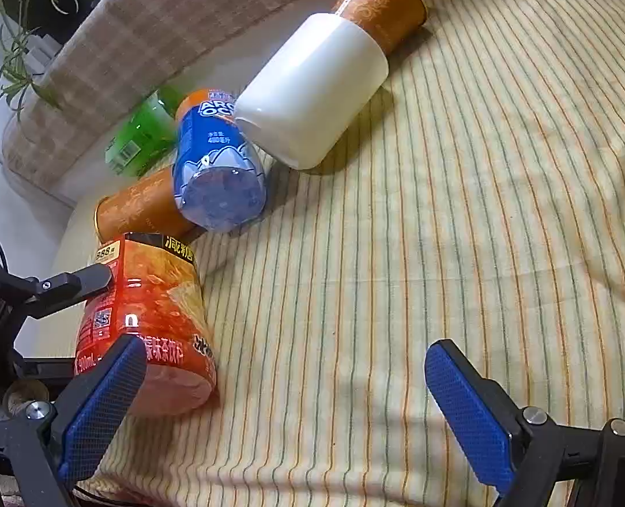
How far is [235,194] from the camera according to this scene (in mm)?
242

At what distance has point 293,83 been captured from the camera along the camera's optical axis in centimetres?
20.6

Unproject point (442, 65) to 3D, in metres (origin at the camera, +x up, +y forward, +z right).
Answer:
(0.144, 0.237, 0.105)

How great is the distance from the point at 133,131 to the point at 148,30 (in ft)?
0.424

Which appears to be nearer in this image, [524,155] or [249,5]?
[524,155]

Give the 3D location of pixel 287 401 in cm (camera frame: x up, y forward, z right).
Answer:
(-8.3, 18.8, -1.3)

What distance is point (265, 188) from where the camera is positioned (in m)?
0.277

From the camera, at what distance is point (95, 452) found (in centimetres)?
6.6

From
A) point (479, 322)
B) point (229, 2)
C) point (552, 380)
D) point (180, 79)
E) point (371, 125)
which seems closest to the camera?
point (552, 380)

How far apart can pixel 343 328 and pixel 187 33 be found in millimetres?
345

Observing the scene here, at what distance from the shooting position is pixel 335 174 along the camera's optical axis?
0.805 ft

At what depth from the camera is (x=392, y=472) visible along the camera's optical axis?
0.142 metres

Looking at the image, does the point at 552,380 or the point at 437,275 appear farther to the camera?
the point at 437,275

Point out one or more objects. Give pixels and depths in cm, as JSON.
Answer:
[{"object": "white cup", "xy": [313, 89], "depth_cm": 21.0}]

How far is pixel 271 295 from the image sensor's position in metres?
0.228

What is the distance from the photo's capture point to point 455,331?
161 millimetres

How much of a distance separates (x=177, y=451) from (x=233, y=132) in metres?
0.233

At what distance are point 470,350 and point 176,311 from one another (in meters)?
0.162
